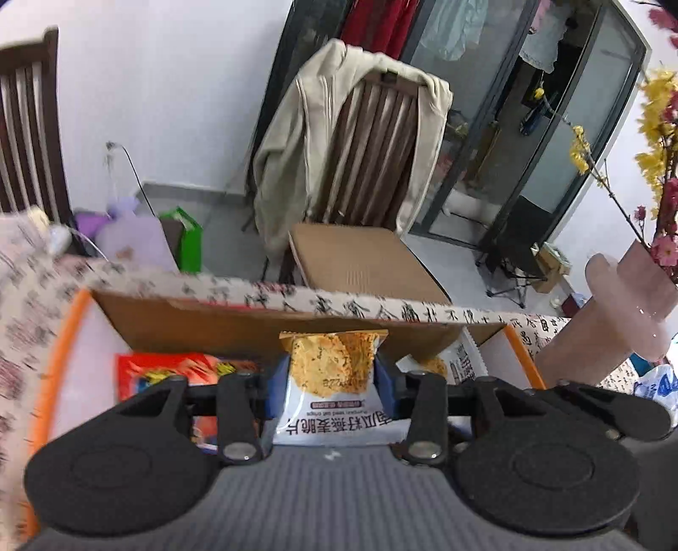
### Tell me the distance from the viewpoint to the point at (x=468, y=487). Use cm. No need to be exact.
about 5 cm

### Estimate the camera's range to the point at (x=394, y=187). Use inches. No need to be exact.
about 40 in

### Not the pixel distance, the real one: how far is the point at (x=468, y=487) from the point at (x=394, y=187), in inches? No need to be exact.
about 41 in

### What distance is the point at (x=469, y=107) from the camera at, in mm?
about 1527 mm

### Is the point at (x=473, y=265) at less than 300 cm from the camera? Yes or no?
yes

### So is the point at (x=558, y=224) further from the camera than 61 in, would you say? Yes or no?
yes

